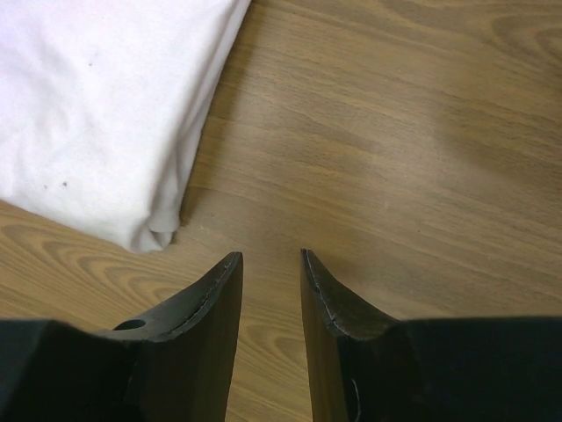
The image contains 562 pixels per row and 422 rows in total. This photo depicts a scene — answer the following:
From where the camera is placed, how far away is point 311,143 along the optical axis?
20.3 centimetres

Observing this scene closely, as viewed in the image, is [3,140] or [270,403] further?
[270,403]

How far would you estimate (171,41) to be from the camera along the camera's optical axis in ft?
0.579

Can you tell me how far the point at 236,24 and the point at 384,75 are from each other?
83 mm

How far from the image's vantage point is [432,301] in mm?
204

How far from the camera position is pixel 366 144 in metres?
0.197

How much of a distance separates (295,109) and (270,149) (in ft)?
0.089

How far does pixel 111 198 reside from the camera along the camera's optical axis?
0.183m

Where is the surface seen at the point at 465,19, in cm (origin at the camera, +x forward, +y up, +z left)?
(17.9, 10.1, -9.6)

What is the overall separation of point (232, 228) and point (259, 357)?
0.290 feet

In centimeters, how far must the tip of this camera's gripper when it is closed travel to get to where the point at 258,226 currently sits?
6.8

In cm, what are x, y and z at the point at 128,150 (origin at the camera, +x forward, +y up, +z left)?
(18.1, 3.3, 8.1)

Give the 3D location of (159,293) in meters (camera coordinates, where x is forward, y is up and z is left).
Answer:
(0.236, -0.054, 0.084)

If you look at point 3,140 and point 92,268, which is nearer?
point 3,140

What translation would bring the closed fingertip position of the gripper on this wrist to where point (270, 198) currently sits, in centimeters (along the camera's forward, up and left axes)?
(6.3, 2.8, 0.3)

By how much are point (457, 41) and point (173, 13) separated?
0.491 ft

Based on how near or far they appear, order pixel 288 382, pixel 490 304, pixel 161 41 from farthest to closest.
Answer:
pixel 288 382, pixel 490 304, pixel 161 41

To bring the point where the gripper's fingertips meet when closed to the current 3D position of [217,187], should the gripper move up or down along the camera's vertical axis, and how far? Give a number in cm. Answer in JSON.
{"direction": "up", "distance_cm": 3.5}

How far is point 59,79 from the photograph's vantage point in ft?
0.626

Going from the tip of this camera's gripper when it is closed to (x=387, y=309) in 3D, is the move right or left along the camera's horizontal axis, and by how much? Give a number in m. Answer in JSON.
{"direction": "right", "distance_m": 0.069}

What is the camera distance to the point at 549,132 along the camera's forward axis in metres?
0.180

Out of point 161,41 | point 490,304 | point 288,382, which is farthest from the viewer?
point 288,382

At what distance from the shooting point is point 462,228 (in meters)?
0.195

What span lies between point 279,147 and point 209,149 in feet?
0.144

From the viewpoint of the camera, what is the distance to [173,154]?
0.187 m

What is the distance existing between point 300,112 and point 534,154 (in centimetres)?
12.8
